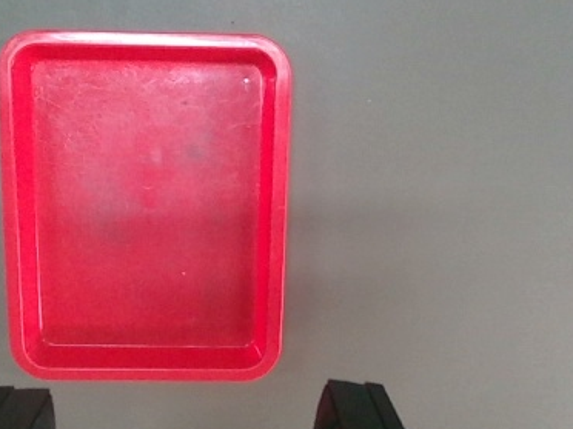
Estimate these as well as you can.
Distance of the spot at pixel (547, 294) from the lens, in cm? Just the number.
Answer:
64.4
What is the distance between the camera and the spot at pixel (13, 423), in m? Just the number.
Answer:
0.178
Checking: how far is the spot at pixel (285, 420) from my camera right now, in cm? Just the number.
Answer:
63.7
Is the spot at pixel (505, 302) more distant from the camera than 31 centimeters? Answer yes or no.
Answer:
yes
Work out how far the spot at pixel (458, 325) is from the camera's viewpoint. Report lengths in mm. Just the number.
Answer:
639
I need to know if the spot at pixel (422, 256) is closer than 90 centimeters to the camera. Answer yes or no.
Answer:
yes
